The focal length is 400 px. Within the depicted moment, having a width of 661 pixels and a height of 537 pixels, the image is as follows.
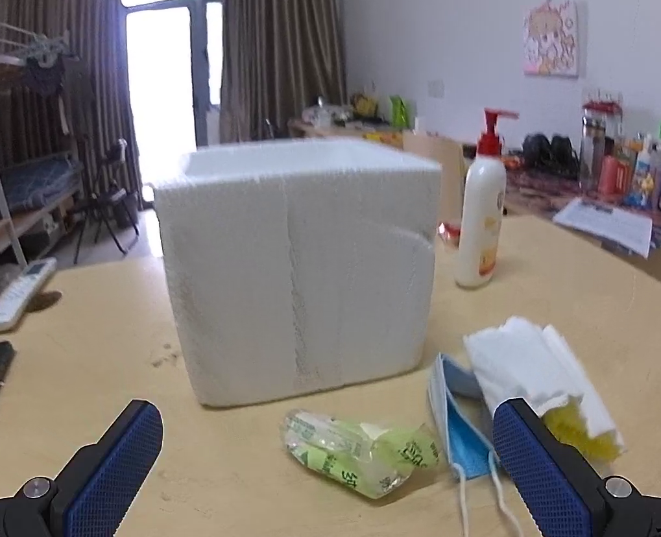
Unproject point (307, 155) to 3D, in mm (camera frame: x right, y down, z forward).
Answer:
(-22, -106, 365)

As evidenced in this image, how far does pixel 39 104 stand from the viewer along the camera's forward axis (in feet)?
8.857

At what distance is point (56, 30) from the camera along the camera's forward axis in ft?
8.133

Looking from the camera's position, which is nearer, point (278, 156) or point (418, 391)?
point (418, 391)

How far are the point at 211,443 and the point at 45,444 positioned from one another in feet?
0.435

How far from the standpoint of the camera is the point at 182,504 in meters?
0.192

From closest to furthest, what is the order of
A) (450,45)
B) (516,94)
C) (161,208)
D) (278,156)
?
(161,208) < (278,156) < (516,94) < (450,45)

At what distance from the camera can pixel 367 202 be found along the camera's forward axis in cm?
23.2

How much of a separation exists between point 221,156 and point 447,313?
26.6 centimetres

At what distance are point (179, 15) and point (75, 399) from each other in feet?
12.682

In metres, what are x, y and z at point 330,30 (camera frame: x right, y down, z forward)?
(0.005, -2.205, 3.233)

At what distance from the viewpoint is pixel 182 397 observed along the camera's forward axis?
280 mm

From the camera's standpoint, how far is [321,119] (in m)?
2.673

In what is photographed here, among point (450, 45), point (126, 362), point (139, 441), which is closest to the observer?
point (139, 441)

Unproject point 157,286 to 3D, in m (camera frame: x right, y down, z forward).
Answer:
(-0.209, 0.020, 0.454)

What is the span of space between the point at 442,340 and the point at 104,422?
291 mm

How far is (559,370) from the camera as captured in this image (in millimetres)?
191

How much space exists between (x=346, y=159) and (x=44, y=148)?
3773mm

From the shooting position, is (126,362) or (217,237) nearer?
(217,237)

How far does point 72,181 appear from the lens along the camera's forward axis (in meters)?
2.800

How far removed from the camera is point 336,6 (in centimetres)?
318.8

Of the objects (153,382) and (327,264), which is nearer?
(327,264)
